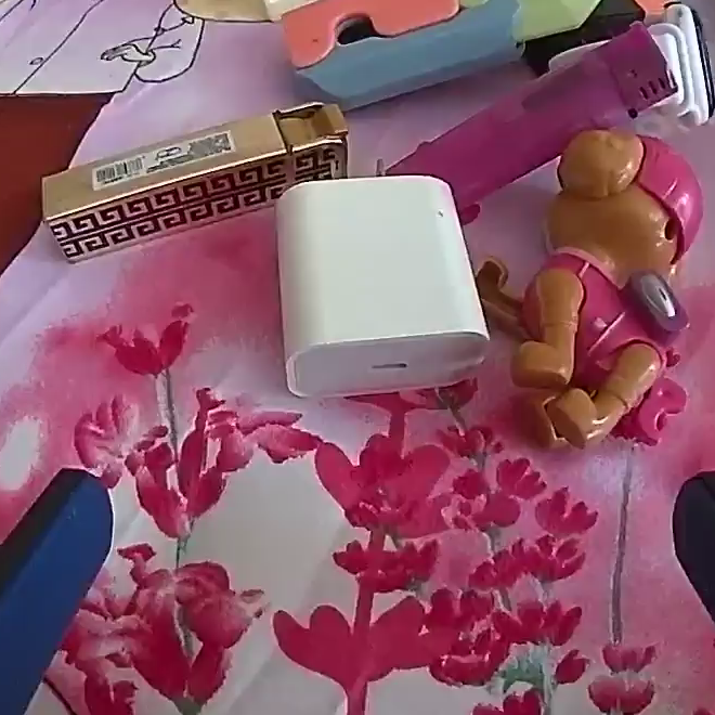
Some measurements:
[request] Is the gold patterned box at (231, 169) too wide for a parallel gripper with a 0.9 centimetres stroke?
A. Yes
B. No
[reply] A. Yes
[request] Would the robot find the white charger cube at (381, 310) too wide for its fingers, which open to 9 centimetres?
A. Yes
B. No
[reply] B. No
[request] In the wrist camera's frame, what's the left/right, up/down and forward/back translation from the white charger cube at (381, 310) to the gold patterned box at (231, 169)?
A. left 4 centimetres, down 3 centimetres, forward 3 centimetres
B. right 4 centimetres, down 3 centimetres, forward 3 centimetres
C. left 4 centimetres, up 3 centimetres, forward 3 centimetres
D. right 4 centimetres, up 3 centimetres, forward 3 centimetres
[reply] C. left 4 centimetres, up 3 centimetres, forward 3 centimetres
